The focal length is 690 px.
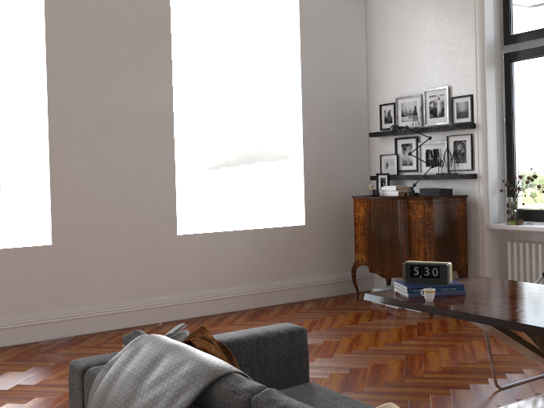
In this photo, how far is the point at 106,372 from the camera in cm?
294

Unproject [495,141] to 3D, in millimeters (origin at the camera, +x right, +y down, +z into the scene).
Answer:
(2317, -646, 7145)

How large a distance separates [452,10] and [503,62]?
799 millimetres

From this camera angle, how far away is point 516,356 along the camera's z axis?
5.41 meters

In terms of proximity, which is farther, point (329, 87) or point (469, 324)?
point (329, 87)

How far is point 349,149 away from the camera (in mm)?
8452

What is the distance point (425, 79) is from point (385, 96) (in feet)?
2.22

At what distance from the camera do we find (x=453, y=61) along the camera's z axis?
740cm

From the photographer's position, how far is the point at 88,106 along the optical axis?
21.9 ft

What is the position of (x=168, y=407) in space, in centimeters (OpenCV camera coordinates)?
(-36, 70, 243)

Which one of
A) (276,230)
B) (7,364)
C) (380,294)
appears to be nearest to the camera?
(380,294)

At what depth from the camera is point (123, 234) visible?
271 inches

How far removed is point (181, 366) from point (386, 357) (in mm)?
3240

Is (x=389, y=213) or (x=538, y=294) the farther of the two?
(x=389, y=213)

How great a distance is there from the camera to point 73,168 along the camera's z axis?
21.7 ft

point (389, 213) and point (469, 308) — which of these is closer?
point (469, 308)

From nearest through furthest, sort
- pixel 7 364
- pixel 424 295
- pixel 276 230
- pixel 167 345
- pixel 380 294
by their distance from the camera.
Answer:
pixel 167 345 < pixel 424 295 < pixel 380 294 < pixel 7 364 < pixel 276 230

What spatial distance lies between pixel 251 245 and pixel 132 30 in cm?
261

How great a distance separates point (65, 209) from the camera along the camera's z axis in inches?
259

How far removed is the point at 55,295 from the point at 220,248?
5.85 ft

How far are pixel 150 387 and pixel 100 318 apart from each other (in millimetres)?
4366

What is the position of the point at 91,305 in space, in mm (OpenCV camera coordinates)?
(-1729, 972, 6737)

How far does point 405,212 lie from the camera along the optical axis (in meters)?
7.21
